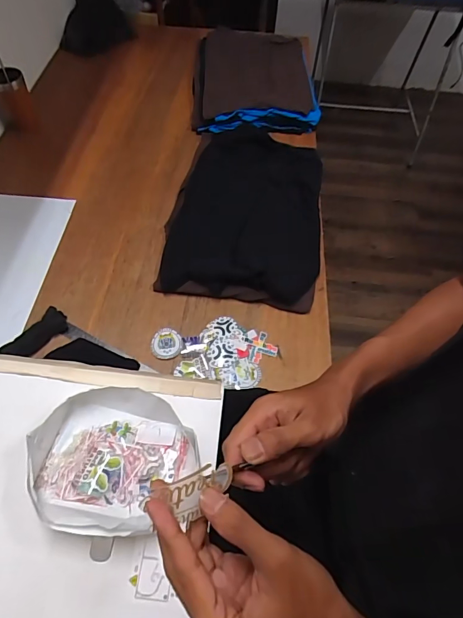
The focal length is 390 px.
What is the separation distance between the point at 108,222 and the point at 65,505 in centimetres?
63.0

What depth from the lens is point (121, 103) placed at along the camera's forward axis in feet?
3.84

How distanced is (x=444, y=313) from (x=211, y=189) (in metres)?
0.72

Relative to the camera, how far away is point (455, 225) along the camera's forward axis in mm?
1891

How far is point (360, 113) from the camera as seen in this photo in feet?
7.88

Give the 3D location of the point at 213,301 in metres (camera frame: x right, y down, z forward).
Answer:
(-0.038, -0.018, 0.834)

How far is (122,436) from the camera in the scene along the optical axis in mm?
528

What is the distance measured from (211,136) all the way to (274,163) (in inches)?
7.68

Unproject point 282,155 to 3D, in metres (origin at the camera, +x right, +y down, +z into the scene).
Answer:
(0.141, -0.427, 1.062)

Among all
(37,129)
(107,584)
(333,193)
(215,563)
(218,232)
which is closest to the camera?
(215,563)

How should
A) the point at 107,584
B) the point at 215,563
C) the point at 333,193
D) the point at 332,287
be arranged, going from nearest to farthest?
the point at 215,563 < the point at 107,584 < the point at 332,287 < the point at 333,193

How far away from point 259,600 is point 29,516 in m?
0.34

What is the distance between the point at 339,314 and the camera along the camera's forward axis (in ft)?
5.76

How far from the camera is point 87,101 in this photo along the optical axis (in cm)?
110.7

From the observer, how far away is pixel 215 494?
0.29 metres

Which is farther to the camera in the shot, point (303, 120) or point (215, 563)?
point (303, 120)

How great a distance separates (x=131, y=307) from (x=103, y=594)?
485 mm

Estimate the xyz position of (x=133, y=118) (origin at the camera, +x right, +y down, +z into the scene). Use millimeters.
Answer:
(-298, -578, 1158)

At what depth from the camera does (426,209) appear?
81.58 inches

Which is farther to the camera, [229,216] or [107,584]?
[229,216]

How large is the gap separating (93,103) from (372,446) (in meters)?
1.16

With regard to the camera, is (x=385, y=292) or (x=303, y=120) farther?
(x=385, y=292)

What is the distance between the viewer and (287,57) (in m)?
1.37
